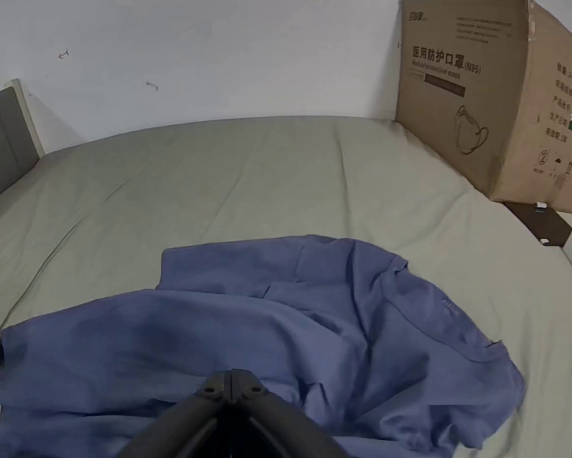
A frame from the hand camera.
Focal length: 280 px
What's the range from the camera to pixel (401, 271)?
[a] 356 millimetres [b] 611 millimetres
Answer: a
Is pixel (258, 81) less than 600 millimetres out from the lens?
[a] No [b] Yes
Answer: a
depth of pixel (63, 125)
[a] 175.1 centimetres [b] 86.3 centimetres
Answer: b
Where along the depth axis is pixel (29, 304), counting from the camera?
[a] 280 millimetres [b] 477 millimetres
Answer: a
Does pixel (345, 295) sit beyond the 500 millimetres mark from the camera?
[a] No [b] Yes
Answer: a
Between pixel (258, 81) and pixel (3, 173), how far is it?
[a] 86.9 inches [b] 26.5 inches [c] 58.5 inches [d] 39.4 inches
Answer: d
